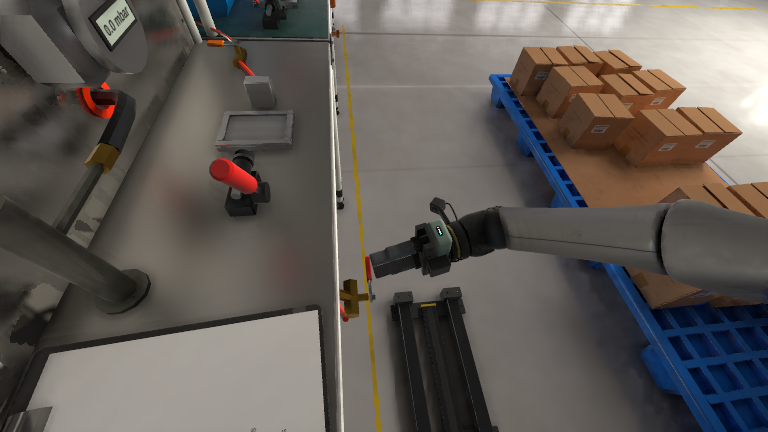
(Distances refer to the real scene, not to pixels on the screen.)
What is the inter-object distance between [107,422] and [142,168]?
1.245ft

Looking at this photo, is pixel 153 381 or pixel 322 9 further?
pixel 322 9

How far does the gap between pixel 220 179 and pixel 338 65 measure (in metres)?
2.14

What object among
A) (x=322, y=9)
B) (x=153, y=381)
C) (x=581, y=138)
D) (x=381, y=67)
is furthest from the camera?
(x=381, y=67)

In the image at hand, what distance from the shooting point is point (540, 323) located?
113.9 centimetres

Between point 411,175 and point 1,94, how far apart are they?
1361mm

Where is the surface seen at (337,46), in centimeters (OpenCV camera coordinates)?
(-36.8, -134.3, 231.6)

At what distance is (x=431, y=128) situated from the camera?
179.6 cm

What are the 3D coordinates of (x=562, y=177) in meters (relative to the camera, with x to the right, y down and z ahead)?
(0.892, -0.192, 1.461)

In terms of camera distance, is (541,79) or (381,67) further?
(381,67)

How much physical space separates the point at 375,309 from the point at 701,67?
352.6 cm

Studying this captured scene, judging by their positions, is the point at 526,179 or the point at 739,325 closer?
the point at 739,325

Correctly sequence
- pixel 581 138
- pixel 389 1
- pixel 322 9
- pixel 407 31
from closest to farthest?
pixel 322 9
pixel 581 138
pixel 407 31
pixel 389 1

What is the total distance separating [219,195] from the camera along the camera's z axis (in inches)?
18.86

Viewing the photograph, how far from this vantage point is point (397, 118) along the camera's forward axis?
1.83 meters

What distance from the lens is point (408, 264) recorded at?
1.720 feet

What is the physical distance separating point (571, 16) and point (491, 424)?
12.420ft

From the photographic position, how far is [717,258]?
24.5cm

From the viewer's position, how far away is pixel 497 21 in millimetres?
2814

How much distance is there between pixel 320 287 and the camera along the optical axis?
40.0 centimetres

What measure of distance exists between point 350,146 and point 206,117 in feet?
3.59

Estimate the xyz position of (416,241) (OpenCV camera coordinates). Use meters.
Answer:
(0.053, 0.042, 0.480)

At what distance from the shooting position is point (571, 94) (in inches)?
61.88
